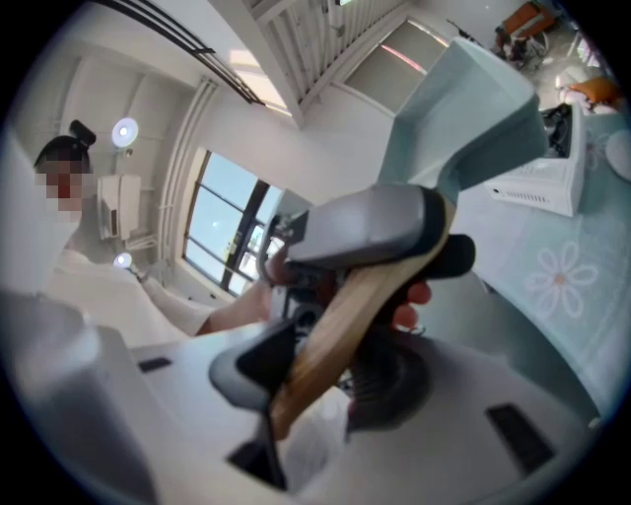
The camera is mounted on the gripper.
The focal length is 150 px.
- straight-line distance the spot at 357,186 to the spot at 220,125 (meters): 3.3
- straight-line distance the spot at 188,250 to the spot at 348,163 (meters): 5.3
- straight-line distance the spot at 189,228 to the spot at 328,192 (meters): 4.3
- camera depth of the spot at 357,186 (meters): 2.6
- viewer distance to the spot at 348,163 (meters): 2.5
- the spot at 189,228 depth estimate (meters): 3.7
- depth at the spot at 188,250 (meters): 4.0
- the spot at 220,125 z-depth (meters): 2.4
